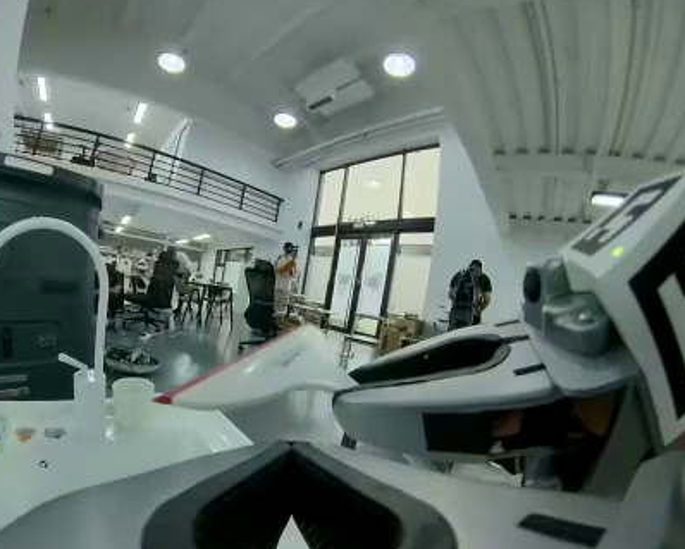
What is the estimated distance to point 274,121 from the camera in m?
5.490

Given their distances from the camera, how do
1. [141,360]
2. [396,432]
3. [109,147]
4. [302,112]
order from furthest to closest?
[302,112]
[109,147]
[141,360]
[396,432]

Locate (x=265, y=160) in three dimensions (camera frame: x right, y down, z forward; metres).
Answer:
(-1.826, -2.935, 6.263)

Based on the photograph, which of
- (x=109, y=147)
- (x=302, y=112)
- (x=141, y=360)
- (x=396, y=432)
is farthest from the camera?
(x=302, y=112)

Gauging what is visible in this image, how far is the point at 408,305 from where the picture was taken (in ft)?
16.332

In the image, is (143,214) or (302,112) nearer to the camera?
(143,214)

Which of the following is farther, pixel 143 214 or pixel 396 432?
pixel 143 214

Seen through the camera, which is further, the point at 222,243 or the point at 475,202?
the point at 222,243

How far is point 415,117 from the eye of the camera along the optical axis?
4616 mm

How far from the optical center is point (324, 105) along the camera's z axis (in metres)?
4.960

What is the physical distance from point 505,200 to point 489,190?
574mm

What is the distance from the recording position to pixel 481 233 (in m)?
4.232

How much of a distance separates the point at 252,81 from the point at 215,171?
2.057m

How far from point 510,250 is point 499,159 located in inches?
74.56

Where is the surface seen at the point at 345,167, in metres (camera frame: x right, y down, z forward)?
(0.113, -2.552, 6.206)

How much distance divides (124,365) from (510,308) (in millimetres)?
4808

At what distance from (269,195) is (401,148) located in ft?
10.674

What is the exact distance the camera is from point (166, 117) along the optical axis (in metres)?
4.300

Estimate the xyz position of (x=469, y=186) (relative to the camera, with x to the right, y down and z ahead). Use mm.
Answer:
(2183, -1529, 4415)

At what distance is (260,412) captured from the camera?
152.9 cm

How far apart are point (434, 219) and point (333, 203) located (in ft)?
7.852

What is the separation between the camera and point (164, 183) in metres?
4.626

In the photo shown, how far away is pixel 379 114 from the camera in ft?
16.410
